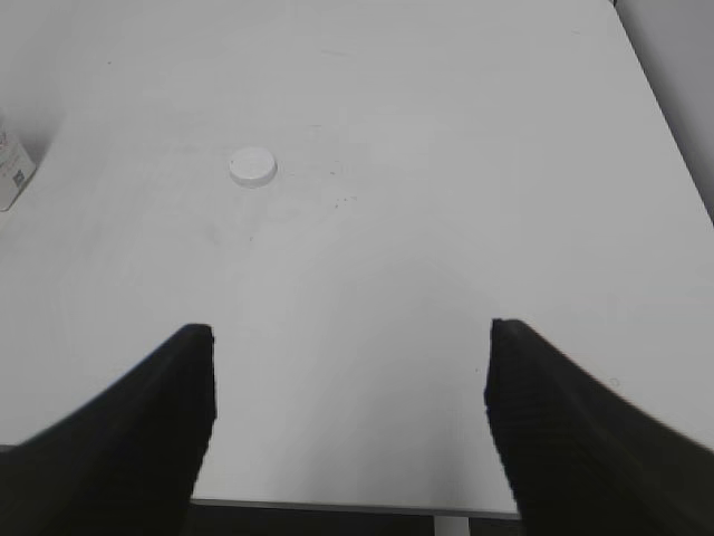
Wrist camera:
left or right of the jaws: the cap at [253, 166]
left
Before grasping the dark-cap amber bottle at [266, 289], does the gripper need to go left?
not found
